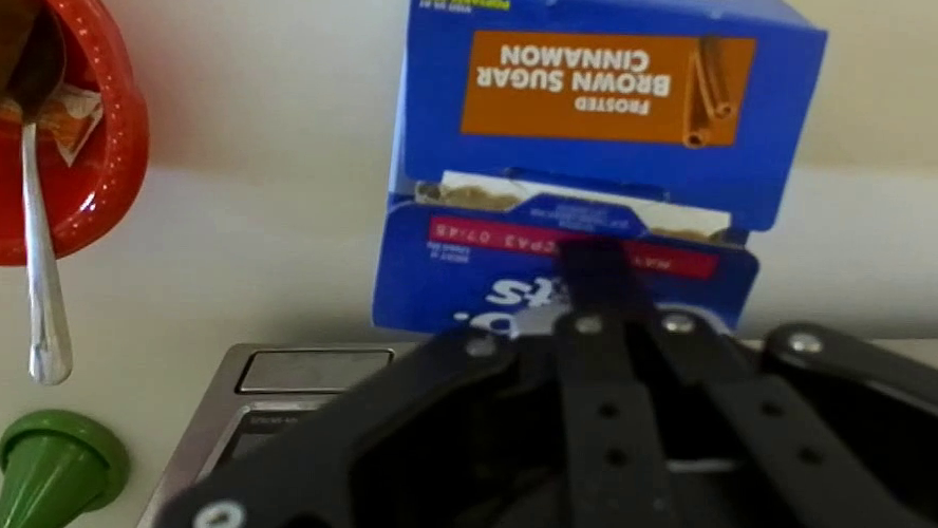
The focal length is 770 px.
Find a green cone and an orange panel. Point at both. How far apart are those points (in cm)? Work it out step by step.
Green cone: at (56, 475), depth ≈ 41.2 cm
Orange panel: at (608, 88), depth ≈ 16.3 cm
Difference across the image ≈ 29.8 cm
Depth difference = 41.2 − 16.3 = 24.9 cm
Total distance = √(difference across the image² + depth difference²) = √(29.8² + 24.9²) = 38.8 cm
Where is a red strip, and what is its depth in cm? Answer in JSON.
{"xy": [488, 234], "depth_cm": 17.8}
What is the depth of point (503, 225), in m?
0.177
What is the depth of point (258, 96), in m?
0.329
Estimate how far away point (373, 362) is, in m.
0.344
